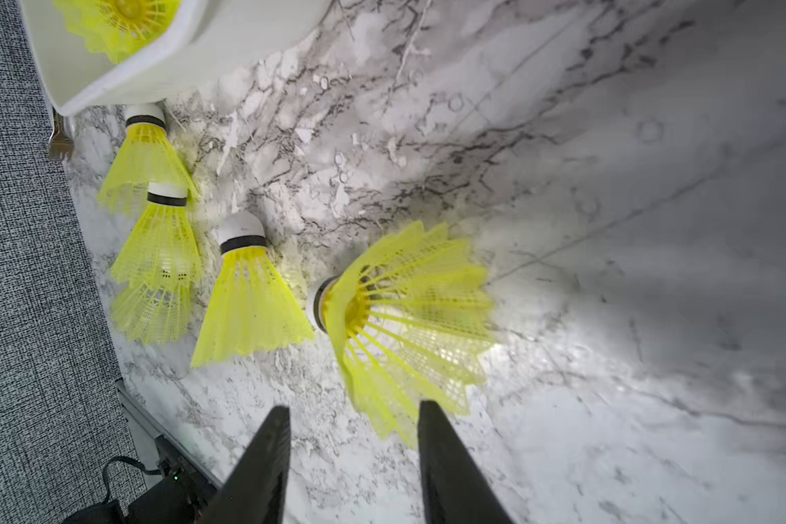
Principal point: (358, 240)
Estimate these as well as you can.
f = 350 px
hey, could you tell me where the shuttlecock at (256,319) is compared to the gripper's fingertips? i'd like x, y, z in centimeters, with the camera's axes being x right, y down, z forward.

[-4.9, -0.9, 8.2]

